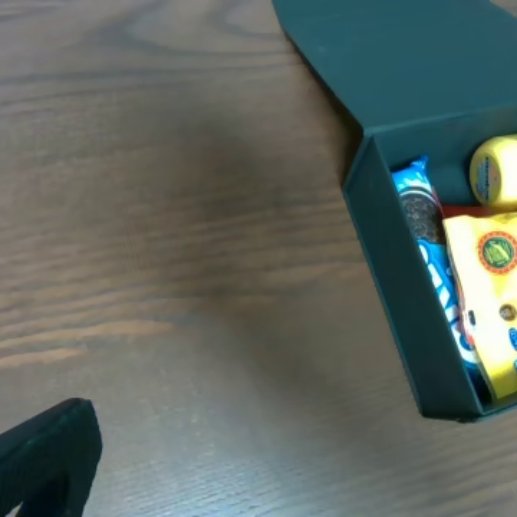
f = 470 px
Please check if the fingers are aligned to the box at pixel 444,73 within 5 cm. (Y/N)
N
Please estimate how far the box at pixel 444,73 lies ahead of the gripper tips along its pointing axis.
29.9 cm
